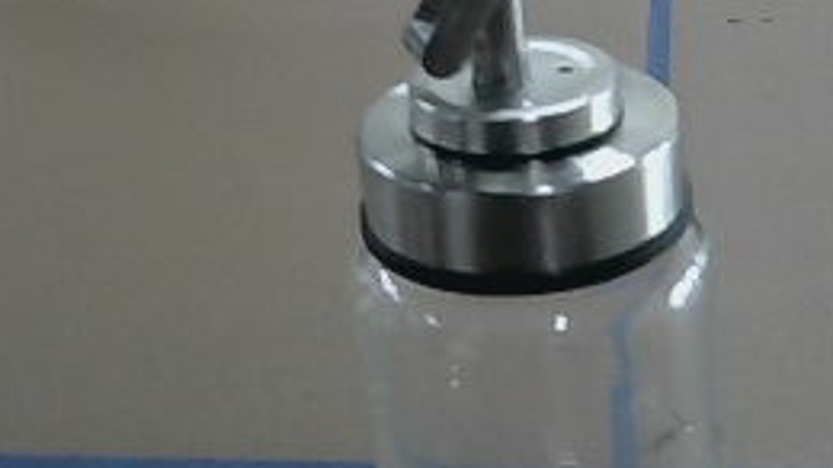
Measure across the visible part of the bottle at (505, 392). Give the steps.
Actual size ≈ 5.3 cm
Opposite edges: (374, 400), (710, 382)
Size in pixels = sqrt((710 - 374)^2 + (400 - 382)^2) = 336 px
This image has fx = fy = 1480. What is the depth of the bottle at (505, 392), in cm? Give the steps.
Distance from the camera = focal length * actual size / size in pixels = 1480 * 5.3 / 336 = 23.3 cm
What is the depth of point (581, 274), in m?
0.214
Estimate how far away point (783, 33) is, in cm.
66.2
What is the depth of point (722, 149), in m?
0.568
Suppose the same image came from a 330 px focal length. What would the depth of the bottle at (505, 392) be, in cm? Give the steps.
Distance from the camera = focal length * actual size / size in pixels = 330 * 5.3 / 336 = 5.2 cm
